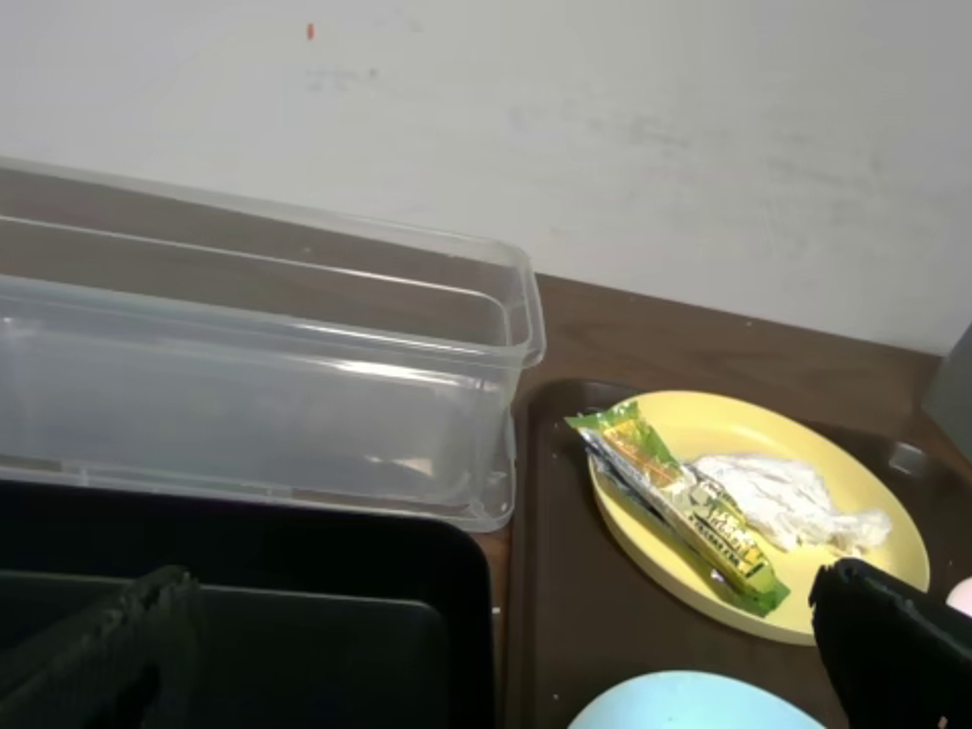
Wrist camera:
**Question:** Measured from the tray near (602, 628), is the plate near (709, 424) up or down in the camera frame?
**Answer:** up

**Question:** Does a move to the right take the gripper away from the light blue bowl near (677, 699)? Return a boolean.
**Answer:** false

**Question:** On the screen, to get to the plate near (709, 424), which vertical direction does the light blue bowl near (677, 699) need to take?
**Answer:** up

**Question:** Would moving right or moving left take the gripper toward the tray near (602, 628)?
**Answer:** right

